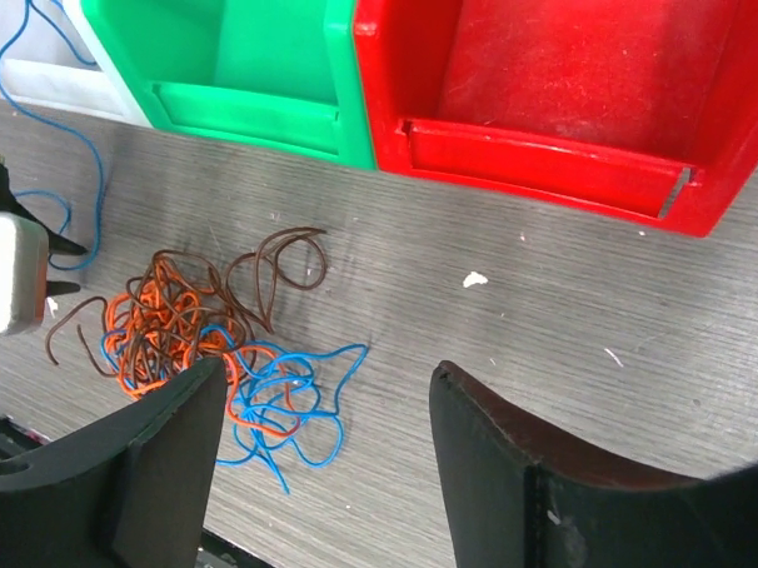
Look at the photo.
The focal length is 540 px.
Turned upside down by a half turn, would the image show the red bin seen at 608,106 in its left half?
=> yes
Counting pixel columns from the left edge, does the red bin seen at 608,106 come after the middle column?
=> yes
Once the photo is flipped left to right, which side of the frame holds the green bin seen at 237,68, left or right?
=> right
